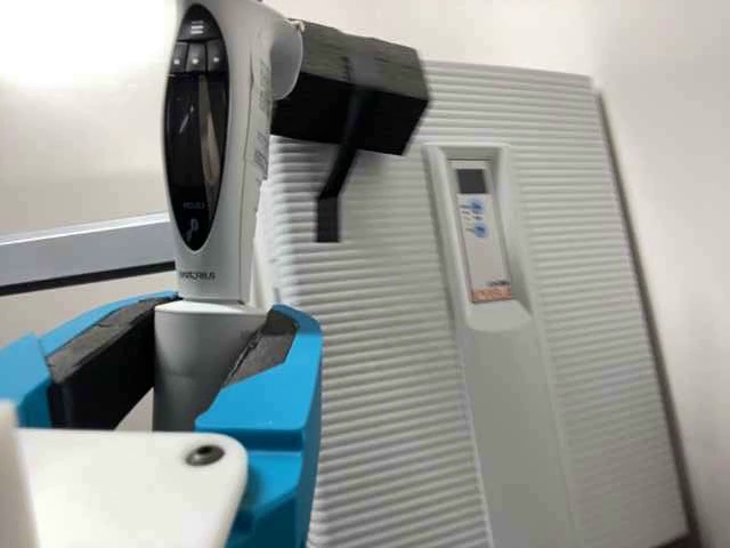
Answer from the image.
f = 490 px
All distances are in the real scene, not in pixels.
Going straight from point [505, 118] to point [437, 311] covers 17.4 centimetres.
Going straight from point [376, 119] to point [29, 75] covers 110.7 centimetres.
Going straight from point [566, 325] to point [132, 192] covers 99.5 centimetres.
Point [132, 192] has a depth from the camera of 110.3 centimetres.
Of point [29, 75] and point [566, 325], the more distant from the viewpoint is point [29, 75].
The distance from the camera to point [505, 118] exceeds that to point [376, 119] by 7.9 centimetres.
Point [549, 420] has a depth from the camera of 37.8 centimetres.
